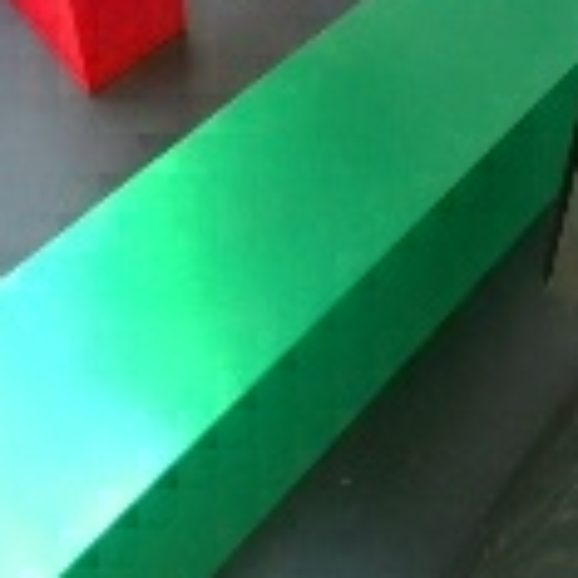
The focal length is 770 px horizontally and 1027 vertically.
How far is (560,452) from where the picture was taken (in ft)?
0.45

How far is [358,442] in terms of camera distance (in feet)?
0.50

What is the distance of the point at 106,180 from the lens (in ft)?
0.60

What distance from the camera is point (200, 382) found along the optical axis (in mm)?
116

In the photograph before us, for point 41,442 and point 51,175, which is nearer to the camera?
point 41,442

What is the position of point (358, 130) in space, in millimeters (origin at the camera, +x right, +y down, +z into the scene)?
(13, -21, 138)

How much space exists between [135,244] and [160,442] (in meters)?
0.03

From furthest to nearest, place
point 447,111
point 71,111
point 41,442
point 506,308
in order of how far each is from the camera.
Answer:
point 71,111 > point 506,308 > point 447,111 > point 41,442

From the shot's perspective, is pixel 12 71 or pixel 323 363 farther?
pixel 12 71

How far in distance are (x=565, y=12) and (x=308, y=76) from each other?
0.06 m

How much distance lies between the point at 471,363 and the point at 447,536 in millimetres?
29

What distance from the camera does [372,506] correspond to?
5.74 inches

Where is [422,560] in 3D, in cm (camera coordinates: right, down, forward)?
(2.5, 3.7, 14.1)

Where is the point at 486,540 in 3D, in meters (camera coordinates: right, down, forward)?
(0.037, 0.035, 0.141)

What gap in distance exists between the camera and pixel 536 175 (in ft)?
0.52

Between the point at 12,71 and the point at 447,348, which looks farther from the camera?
the point at 12,71

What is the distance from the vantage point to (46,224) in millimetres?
177

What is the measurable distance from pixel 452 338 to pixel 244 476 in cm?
5.5

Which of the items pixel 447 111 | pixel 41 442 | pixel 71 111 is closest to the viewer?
pixel 41 442

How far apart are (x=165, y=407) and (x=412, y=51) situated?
0.07 m

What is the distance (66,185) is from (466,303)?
3.69 inches

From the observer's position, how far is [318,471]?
14.9 centimetres

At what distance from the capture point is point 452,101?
142 mm
